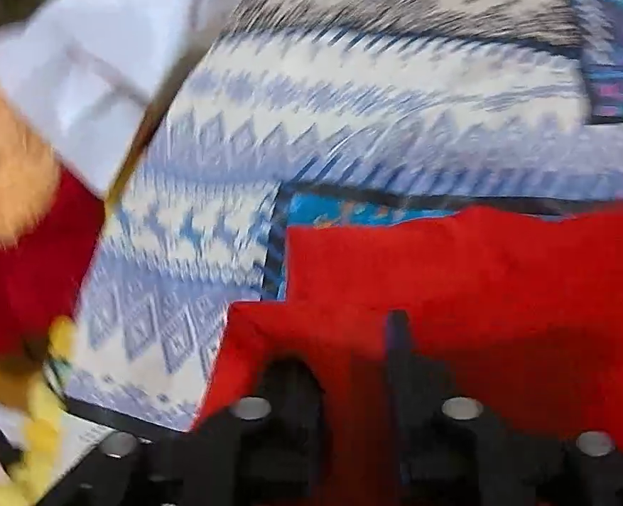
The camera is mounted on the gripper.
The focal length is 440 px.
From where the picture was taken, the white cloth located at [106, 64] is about 277 millimeters away.
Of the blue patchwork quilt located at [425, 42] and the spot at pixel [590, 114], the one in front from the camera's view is the spot at pixel [590, 114].
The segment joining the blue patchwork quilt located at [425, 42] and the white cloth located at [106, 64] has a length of 227 millimeters.
